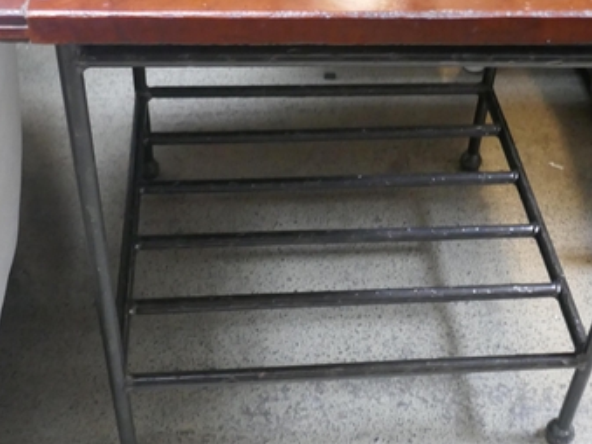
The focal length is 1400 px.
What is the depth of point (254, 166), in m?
1.838
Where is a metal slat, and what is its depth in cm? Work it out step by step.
Location: (358, 371)
Opposite edges: (128, 381), (582, 357)
Span in pixels = sqrt((582 - 128)**2 + (381 - 357)**2) = 455 px
True span ~ 45.2 cm
Distance from the camera = focal length * true span / span in pixels = 1400 * 45.2 / 455 = 139.1 cm
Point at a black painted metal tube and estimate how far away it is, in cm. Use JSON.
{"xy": [392, 55], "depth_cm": 111.8}
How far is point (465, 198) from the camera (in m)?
1.794
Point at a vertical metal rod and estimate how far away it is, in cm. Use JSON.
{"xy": [98, 252], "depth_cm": 123.6}
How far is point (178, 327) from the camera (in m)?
1.593
